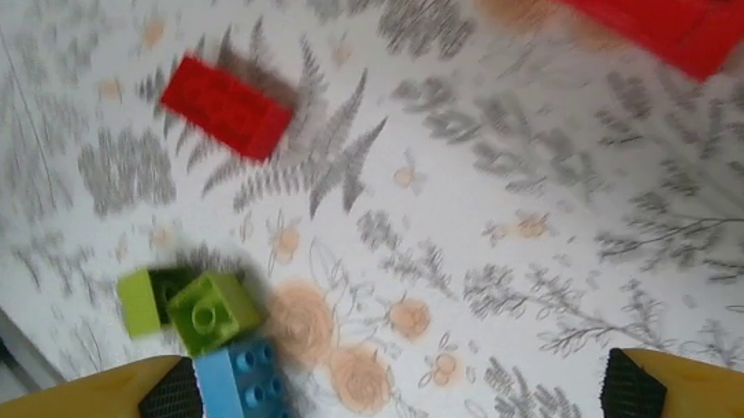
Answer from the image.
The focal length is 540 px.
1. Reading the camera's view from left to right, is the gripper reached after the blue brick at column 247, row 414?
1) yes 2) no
1
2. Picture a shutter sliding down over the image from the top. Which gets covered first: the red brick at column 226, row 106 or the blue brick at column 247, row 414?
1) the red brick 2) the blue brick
1
